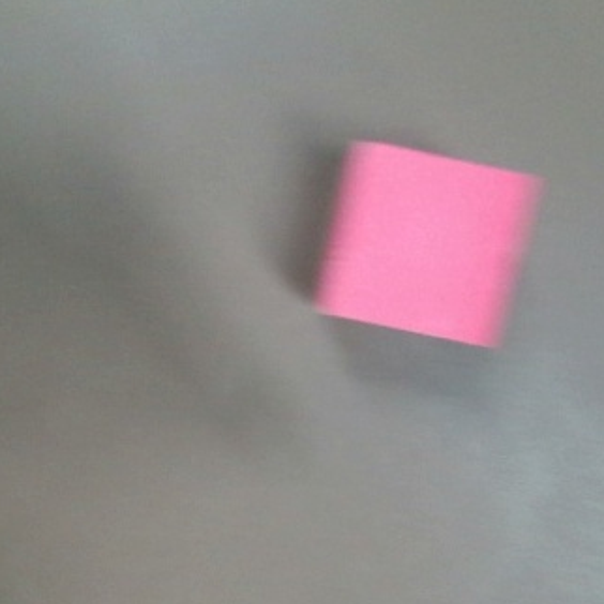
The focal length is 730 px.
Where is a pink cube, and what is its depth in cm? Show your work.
Pixel: (428, 227)
Edge pixels: (409, 330), (446, 157)
Span in the image = √((446 - 409)² + (330 - 157)²) = 177 px
Physical span ≈ 5.9 cm
Distance from the camera = focal length × physical span / span in the image = 730 × 5.9 / 177 = 24.3 cm
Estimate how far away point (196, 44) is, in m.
0.294
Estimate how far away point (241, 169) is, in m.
0.302
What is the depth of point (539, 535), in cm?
32.7
